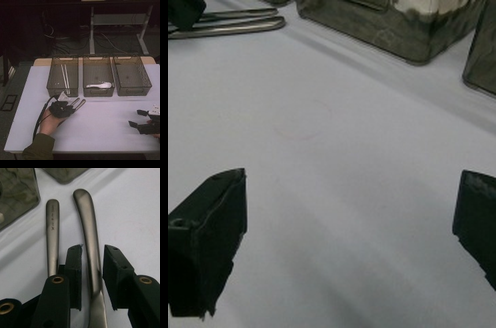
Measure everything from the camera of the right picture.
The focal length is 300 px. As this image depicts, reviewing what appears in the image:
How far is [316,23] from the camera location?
282 mm

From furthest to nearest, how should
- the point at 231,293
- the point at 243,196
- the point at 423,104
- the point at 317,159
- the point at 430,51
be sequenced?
the point at 430,51
the point at 423,104
the point at 317,159
the point at 231,293
the point at 243,196

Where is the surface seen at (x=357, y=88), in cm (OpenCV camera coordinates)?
(1.8, -5.4, 21.4)

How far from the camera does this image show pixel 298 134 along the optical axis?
7.47 inches

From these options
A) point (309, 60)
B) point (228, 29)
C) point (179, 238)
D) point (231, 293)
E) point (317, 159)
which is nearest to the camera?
point (179, 238)

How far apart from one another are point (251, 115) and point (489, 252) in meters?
0.17

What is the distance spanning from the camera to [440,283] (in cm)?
12.6

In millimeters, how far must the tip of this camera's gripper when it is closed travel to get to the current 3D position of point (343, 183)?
50

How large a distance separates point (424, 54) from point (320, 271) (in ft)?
0.56

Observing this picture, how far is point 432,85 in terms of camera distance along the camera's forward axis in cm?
20.9

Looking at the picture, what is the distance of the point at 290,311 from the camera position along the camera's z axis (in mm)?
123

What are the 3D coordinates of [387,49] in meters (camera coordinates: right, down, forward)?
(0.043, -0.090, 0.236)

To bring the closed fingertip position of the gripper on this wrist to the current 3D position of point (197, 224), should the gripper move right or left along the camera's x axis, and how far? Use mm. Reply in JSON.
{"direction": "left", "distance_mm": 33}

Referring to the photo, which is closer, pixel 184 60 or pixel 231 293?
pixel 231 293

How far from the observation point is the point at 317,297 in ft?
0.41

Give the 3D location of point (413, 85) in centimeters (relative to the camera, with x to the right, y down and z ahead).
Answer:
(5.7, -5.5, 21.1)

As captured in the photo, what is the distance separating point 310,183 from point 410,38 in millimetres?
132

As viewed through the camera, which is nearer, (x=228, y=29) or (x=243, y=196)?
(x=243, y=196)

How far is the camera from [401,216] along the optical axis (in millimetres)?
147

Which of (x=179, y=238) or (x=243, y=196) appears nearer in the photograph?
(x=179, y=238)

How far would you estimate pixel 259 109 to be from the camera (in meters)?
0.21

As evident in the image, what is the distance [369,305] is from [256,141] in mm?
117

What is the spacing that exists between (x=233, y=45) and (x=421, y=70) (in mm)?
170

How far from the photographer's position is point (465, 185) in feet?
0.31

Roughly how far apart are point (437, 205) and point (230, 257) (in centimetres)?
10.7

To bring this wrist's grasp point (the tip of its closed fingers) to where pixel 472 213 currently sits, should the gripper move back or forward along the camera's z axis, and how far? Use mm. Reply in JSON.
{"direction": "back", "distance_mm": 23}

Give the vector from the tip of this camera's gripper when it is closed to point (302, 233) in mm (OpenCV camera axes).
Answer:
(-19, 27, 33)
